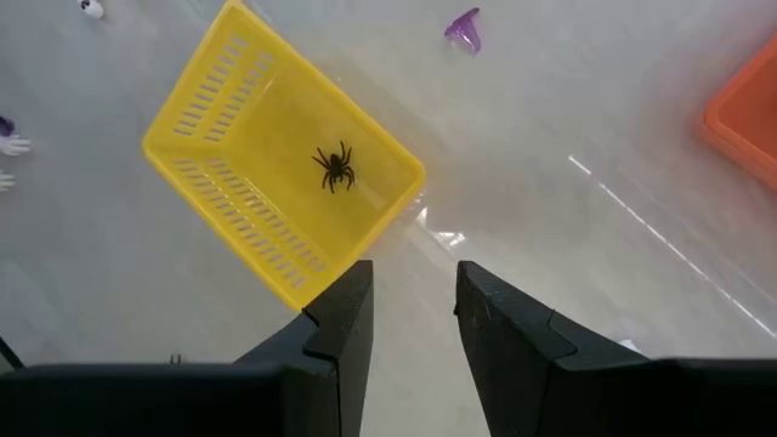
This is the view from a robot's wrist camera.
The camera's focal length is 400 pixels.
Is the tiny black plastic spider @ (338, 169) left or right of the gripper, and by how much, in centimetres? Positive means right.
-4.4
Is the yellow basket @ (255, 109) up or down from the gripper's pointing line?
up
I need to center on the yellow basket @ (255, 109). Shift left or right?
left
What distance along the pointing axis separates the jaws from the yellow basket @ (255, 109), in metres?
0.194
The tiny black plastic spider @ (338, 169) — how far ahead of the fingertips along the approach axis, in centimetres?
16.8
